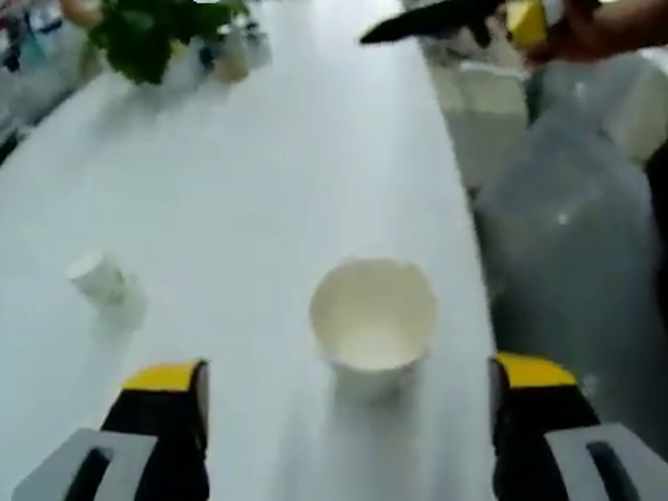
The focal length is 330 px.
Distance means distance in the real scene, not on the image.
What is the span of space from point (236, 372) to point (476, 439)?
206 mm

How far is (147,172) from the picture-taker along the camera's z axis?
0.455m

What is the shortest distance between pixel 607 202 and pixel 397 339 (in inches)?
8.35

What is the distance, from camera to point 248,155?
45.8 centimetres

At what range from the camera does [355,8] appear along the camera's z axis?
3.650ft

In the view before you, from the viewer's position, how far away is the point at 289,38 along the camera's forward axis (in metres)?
0.847

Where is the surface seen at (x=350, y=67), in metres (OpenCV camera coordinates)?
(0.035, -0.399, 0.651)

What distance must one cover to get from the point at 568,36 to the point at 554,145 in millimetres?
112

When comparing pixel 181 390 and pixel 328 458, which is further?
pixel 328 458

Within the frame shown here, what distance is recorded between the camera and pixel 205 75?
686 millimetres

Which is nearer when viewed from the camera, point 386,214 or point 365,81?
point 386,214

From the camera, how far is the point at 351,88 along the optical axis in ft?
1.897

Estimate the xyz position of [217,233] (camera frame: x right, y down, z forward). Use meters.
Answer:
(-0.134, -0.018, 0.367)

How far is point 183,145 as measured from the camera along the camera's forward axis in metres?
0.494

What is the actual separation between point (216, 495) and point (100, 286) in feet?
0.665

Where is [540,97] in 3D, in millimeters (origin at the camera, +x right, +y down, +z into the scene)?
(775, -554, 967)

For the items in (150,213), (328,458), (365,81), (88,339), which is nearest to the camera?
(328,458)

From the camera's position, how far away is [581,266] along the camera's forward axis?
221 millimetres

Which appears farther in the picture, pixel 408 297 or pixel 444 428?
pixel 444 428

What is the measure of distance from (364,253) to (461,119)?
102.5cm

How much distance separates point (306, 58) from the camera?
0.709 m

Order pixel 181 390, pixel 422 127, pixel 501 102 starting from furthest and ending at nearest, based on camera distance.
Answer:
pixel 501 102 > pixel 422 127 > pixel 181 390

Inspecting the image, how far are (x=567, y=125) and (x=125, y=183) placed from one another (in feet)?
1.945
